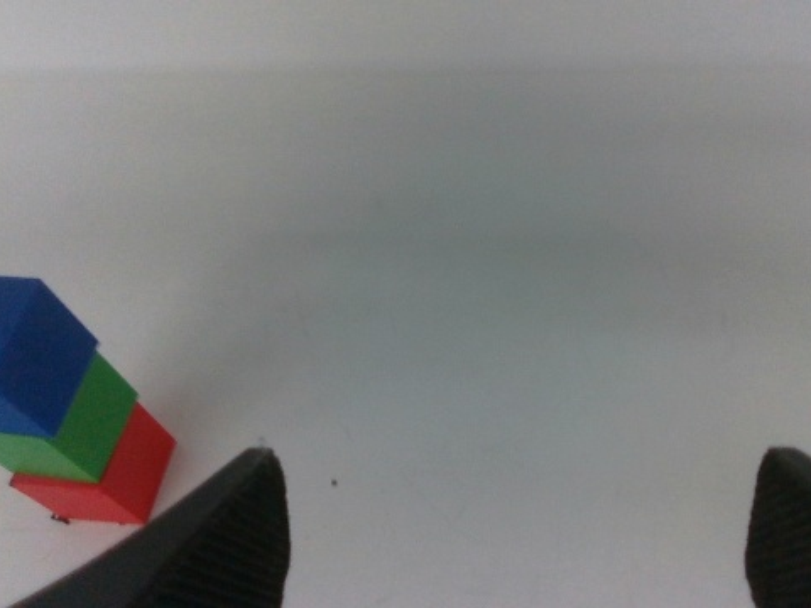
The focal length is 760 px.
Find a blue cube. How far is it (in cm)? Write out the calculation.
Pixel: (17, 345)
Endpoints: (9, 430), (19, 279)
Apparent size = sqrt((19 - 9)^2 + (430 - 279)^2) = 151 px
Actual size: about 6.5 cm
Distance = focal length * actual size / apparent size = 760 * 6.5 / 151 = 32.7 cm
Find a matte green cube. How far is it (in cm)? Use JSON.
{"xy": [70, 455], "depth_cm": 35.0}
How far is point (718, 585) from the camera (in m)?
0.369
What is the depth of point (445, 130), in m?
0.579
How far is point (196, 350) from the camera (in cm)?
48.0
